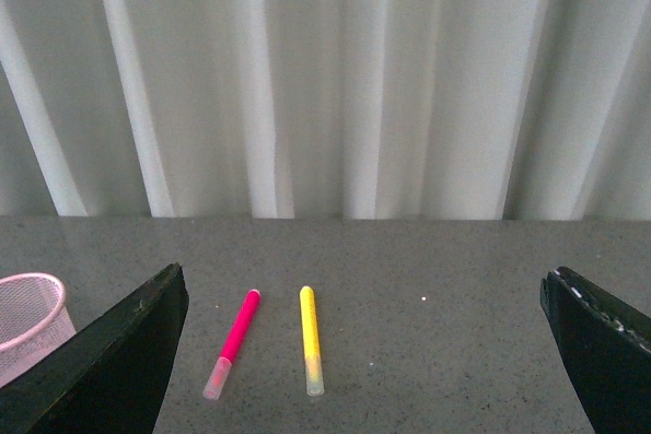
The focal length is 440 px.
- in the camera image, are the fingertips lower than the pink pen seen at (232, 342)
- no
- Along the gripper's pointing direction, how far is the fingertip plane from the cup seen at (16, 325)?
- 20.3 centimeters
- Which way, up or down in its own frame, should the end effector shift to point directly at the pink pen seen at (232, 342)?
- down
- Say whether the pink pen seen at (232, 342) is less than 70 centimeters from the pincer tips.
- yes
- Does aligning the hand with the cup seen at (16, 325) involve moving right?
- no
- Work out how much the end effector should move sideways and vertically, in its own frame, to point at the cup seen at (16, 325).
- left 29.2 centimeters, down 24.7 centimeters
